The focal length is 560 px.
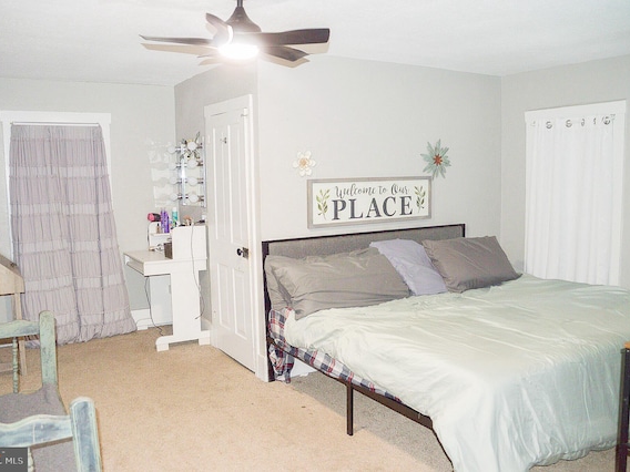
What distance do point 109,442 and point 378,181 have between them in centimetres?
263

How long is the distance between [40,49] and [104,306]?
7.74 ft

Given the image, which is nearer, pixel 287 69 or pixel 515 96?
pixel 287 69

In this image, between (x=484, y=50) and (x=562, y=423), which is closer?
(x=562, y=423)

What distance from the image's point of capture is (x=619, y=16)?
10.5 ft

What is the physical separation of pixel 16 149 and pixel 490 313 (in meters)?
4.05

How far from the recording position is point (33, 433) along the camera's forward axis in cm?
140

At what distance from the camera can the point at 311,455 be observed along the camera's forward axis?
2965mm

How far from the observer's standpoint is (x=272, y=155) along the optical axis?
391 centimetres

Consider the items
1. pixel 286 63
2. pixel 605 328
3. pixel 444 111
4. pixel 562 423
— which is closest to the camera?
pixel 562 423

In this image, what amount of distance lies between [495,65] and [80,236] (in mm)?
3861

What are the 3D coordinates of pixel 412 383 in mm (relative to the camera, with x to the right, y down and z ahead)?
(450, 687, 2619)

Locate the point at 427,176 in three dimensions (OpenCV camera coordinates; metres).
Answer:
(0.94, -0.50, 4.72)

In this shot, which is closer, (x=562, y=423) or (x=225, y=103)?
(x=562, y=423)

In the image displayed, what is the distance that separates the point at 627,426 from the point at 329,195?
2385 millimetres

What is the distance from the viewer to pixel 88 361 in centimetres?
447

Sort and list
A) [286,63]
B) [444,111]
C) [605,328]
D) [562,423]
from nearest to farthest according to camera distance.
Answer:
[562,423], [605,328], [286,63], [444,111]

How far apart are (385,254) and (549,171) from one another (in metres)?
1.78

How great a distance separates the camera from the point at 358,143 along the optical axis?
4.30 meters

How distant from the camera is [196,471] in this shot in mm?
2842

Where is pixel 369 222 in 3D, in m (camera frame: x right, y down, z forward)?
(0.43, -0.11, 4.44)

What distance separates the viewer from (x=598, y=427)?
8.64ft

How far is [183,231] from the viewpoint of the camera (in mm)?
4667
